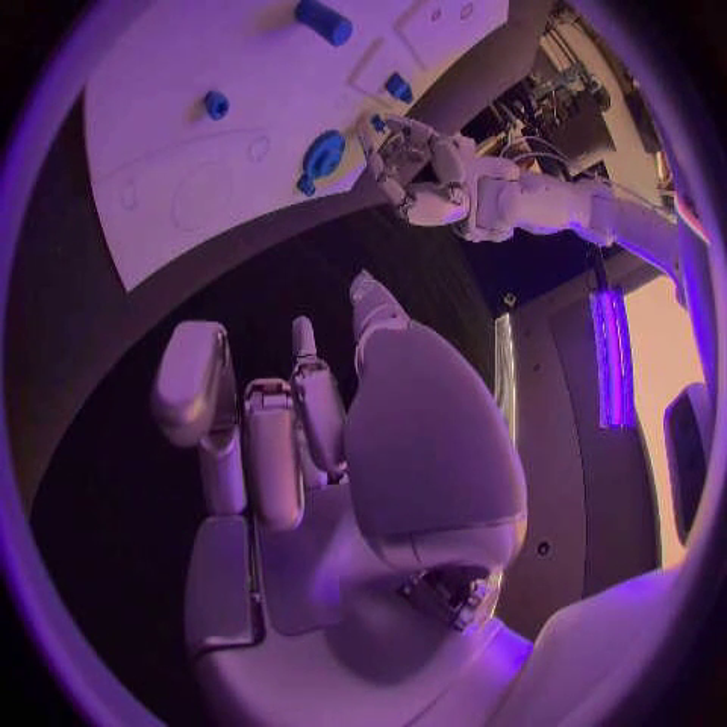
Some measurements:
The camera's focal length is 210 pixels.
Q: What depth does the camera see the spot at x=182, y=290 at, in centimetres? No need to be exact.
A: 20 centimetres
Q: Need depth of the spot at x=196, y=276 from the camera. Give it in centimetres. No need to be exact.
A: 21 centimetres
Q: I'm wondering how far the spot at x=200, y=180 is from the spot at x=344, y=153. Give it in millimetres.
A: 211 millimetres
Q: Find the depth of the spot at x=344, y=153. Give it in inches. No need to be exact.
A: 10 inches
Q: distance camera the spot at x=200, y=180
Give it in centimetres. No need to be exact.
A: 11 centimetres
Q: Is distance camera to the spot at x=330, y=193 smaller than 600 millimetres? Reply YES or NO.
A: YES
